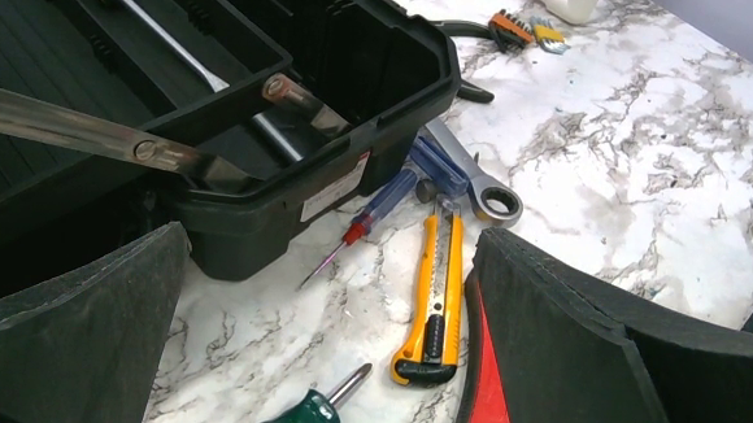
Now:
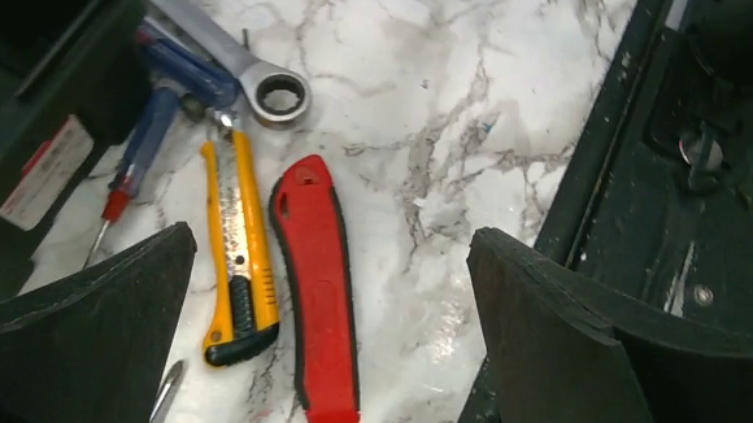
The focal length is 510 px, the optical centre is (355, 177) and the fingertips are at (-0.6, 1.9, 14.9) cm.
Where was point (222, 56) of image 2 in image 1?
[459, 163]
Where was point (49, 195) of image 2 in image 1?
[323, 204]
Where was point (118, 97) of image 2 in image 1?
[391, 159]
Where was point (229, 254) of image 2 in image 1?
[430, 299]
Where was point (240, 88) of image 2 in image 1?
[470, 187]
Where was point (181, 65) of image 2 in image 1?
[432, 157]
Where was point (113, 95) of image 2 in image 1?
[391, 155]
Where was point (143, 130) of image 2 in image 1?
[388, 191]
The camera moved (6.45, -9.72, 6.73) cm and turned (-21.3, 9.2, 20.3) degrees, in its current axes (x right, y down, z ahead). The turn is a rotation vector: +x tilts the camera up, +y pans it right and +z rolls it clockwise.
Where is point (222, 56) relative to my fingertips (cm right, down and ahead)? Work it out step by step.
Match in image 1: (459, 163)
Lens distortion: small
With the camera's turn undone = (459, 163) rotated by (21.3, -9.2, -20.3) degrees = (335, -57)
Parallax in x = 335 - 222 = 113 px
Pixels from centre = 335 - 355 = -20 px
Depth = (focal length × move right - pixels from centre × move ahead) / parallax = (510 × 6.45 - (-20) × 6.73) / 113 = (3289.5 - (-134.6)) / 113 = 3424.1 / 113 = 30.3 cm
Right of the camera = (x - centre x) × depth / focal length = (222 - 355) × 30.3 / 510 = -7.9 cm
Down from the camera = (y - centre y) × depth / focal length = (56 - 177) × 30.3 / 510 = -7.2 cm
From the fingertips = (right, down, depth) - fingertips = (-7.9, -7.2, 30.3) - (-0.6, 1.9, 14.9) = (-7.3, -9.1, 15.4) cm
Between the fingers? no
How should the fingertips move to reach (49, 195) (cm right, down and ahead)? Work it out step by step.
Match in image 1: (323, 204)
Lens distortion: small
With the camera's turn undone = (323, 204) rotated by (21.3, -9.2, -20.3) degrees = (214, 37)
Parallax in x = 214 - 49 = 165 px
Pixels from centre = 214 - 355 = -141 px
Depth = (focal length × move right - pixels from centre × move ahead) / parallax = (510 × 6.45 - (-141) × 6.73) / 165 = (3289.5 - (-948.93)) / 165 = 4238.43 / 165 = 25.7 cm
Right of the camera ≈ -15.6 cm
Down from the camera ≈ 0.9 cm
From the fingertips = (right, down, depth) - fingertips = (-15.6, 0.9, 25.7) - (-0.6, 1.9, 14.9) = (-15.0, -1.0, 10.8) cm
Between the fingers? no
